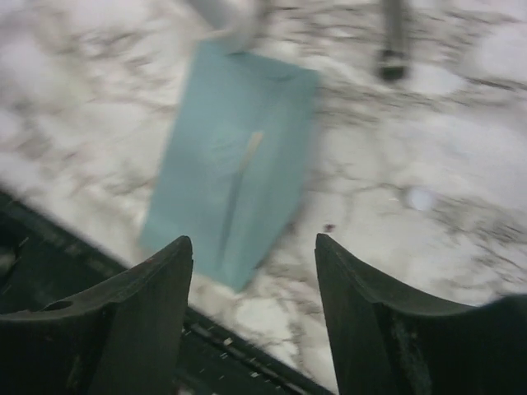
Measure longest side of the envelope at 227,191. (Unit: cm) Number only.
21.6
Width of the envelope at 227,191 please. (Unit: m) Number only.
0.141
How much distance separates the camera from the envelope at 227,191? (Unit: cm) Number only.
31.1
